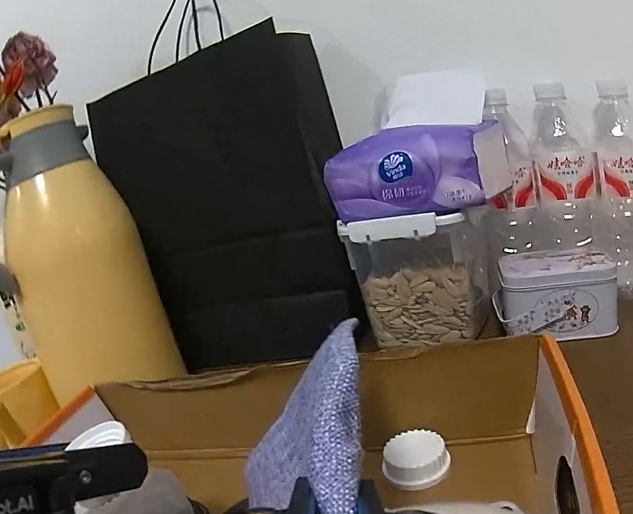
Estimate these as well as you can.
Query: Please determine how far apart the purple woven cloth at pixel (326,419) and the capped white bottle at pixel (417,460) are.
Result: 0.156 meters.
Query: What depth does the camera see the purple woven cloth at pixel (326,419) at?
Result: 0.128 meters.
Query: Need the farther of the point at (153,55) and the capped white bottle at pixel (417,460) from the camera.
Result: The point at (153,55).
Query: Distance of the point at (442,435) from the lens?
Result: 0.286 meters.
